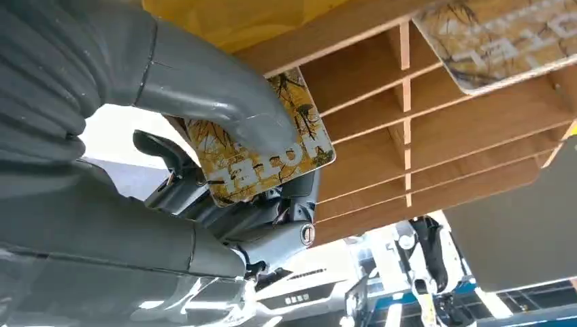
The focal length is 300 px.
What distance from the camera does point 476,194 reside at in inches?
9.21

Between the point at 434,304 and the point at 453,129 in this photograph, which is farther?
the point at 434,304

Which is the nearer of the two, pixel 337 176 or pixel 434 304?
pixel 337 176

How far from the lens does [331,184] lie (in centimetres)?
22.5

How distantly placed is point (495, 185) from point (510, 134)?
0.184 ft

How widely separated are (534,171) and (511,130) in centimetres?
5.9

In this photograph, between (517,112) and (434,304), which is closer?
(517,112)

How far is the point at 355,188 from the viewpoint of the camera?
21.7 centimetres

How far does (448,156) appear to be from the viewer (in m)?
0.199

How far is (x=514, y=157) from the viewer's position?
0.208 m

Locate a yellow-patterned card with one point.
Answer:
(262, 153)

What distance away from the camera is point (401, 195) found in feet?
0.756

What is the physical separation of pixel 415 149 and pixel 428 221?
202.1 centimetres

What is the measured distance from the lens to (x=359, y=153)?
0.224 meters

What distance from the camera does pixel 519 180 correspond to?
8.84 inches

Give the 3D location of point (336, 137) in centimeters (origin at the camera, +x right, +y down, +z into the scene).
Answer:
(2.9, -1.7, 18.0)

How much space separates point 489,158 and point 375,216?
9.5 cm

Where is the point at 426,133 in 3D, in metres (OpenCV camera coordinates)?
(0.098, -0.023, 0.207)
